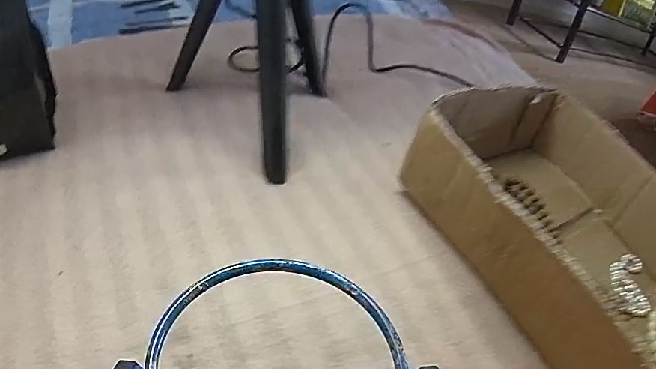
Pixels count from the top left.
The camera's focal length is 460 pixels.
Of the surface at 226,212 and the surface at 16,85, the surface at 16,85 is higher.
